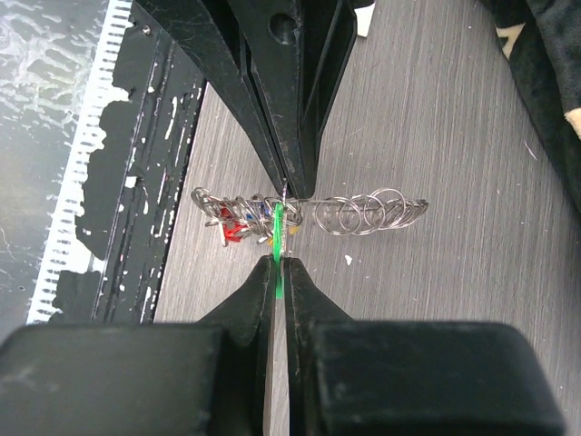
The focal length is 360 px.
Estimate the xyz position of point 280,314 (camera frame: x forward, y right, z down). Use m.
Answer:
(0.377, -0.005, 0.098)

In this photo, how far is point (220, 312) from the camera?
9.0 cm

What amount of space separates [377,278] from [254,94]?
11.78 inches

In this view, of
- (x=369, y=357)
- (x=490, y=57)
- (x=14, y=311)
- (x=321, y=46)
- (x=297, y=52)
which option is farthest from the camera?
(x=490, y=57)

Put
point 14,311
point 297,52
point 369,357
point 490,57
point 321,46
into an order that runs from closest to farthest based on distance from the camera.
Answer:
point 369,357, point 297,52, point 321,46, point 14,311, point 490,57

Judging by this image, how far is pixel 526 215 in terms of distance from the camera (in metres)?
0.39

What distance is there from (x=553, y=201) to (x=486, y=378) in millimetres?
460

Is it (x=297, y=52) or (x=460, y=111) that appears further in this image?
(x=460, y=111)

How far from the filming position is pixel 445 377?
1.23 inches

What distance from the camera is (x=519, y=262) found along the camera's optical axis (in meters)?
0.39

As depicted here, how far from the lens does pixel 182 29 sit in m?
0.11

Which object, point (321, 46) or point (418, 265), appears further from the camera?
point (418, 265)

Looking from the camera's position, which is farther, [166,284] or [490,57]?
[490,57]

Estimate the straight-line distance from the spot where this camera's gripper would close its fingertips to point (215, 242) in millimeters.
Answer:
246

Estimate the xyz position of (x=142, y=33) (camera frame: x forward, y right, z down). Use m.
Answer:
(0.406, -0.164, -0.217)

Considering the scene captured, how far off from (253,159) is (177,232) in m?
0.12

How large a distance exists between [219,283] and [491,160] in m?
0.33

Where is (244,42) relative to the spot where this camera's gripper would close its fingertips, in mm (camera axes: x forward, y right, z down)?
(-34, -11, -76)

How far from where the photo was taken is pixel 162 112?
1.308 ft

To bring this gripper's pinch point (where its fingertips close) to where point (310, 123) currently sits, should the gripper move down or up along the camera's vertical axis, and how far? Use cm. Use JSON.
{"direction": "up", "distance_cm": 5.8}

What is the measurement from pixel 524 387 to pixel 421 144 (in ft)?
1.32

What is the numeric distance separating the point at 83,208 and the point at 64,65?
0.547ft

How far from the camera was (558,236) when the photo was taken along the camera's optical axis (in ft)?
1.28

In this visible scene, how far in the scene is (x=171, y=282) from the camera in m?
0.38

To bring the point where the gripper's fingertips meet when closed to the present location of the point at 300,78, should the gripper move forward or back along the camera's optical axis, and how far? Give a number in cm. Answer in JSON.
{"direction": "back", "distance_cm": 3.4}

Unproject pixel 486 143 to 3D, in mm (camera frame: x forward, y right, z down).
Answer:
(400, 227, -89)

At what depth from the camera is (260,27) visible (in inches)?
3.99
